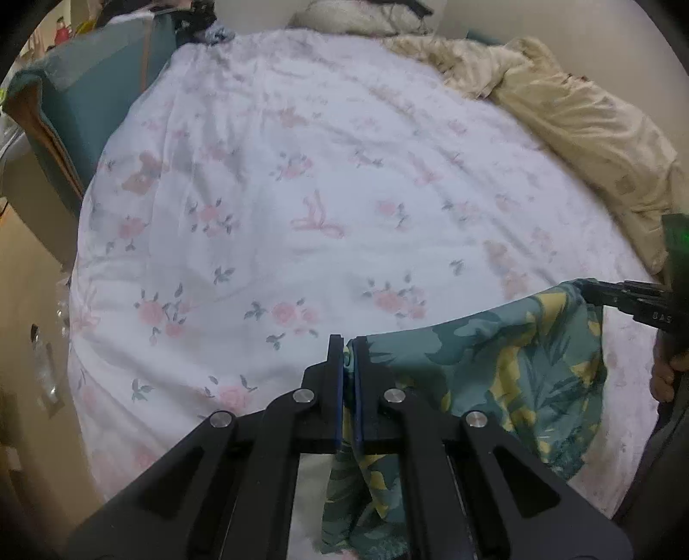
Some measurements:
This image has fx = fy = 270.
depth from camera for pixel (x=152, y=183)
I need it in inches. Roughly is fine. 9 in
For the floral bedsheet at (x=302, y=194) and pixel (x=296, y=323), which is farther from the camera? The floral bedsheet at (x=302, y=194)
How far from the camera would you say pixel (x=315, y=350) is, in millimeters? 191 mm
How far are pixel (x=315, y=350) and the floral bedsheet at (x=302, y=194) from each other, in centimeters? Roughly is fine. 16 cm
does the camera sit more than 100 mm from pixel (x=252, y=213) Yes
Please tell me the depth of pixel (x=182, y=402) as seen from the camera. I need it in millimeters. 149 mm
